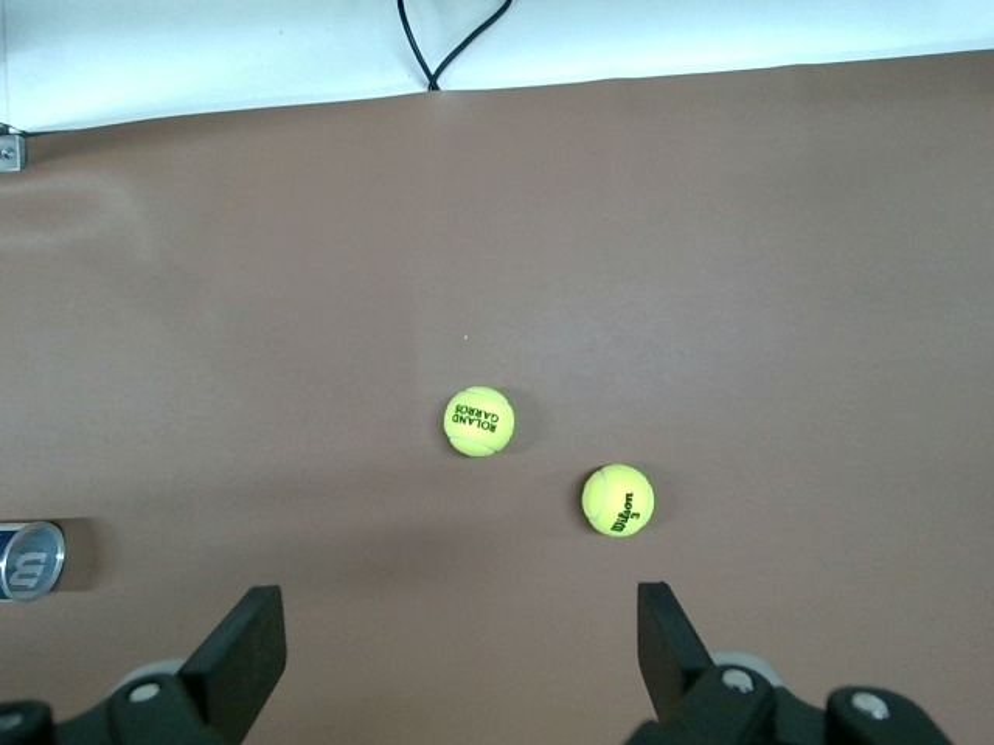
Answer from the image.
Question: Between the tennis ball at (477,422) and the can at (33,547), what's the distance? Round it.
Answer: 46 cm.

Question: How wide is the tennis ball at (477,422), for grasping purposes? Round it.
Answer: 6 cm.

Question: What's the depth of the tennis ball at (477,422) in this frame? Round it.
Answer: 56 cm.

Question: Guess how far the can is from the lens. Round it.
Answer: 59 cm.

